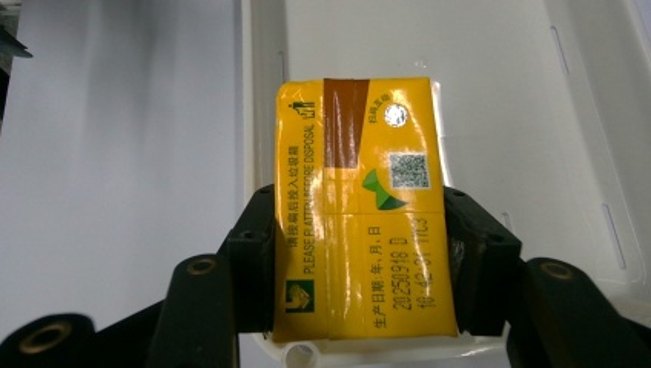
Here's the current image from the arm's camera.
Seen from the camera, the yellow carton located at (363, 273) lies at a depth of 0.075m.
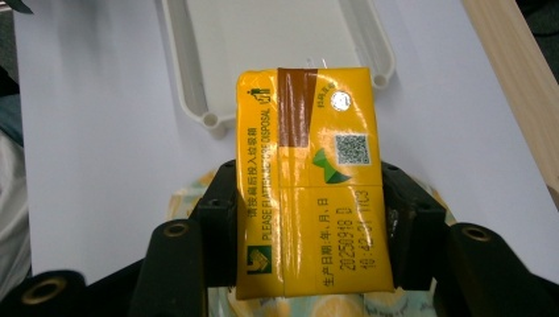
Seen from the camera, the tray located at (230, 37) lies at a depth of 0.317m.
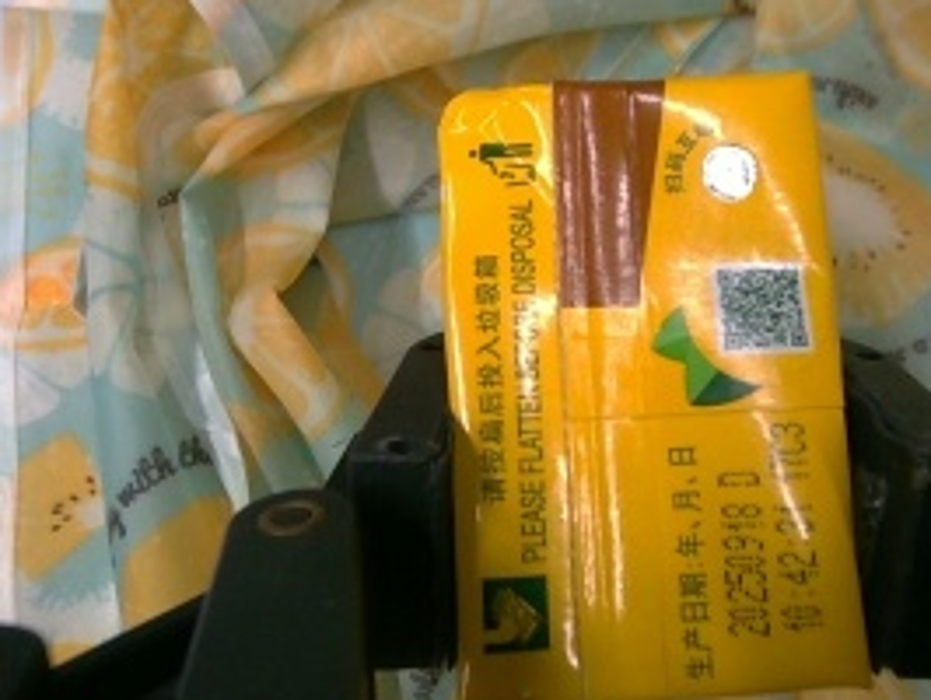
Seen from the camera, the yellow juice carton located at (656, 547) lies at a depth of 0.075m.
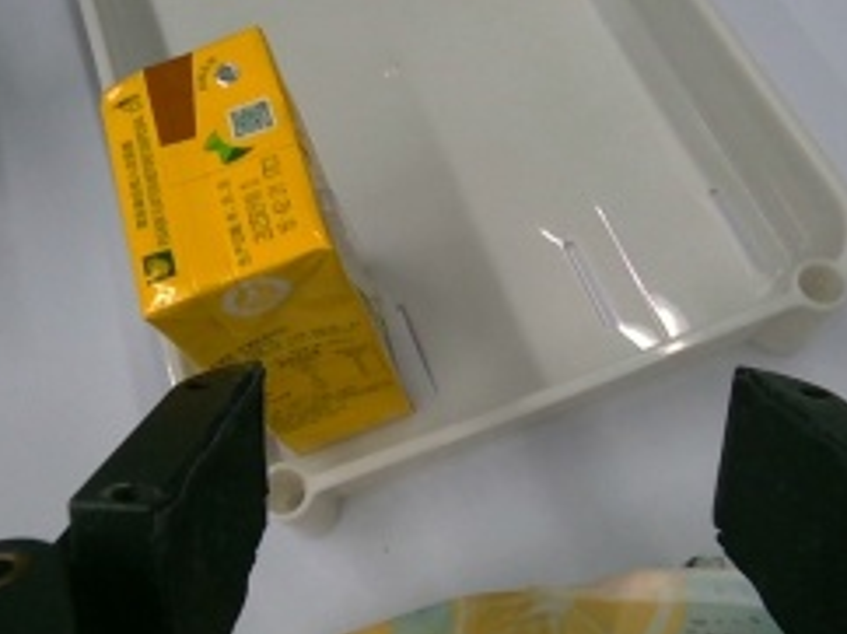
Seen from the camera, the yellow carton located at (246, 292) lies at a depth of 0.153m.
